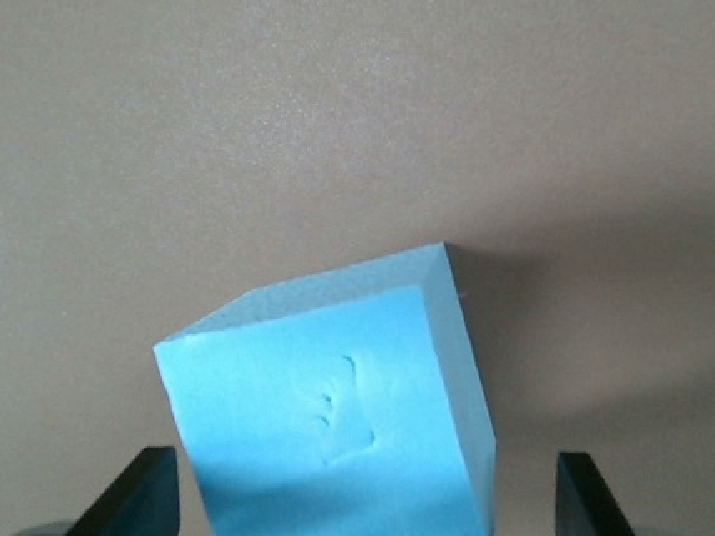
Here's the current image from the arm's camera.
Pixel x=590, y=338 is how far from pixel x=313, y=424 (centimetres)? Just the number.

9.2

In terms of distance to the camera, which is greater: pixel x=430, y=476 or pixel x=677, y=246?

pixel x=677, y=246

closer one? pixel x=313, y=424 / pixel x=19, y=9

pixel x=313, y=424

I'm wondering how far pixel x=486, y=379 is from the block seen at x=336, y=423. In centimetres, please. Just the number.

7.4

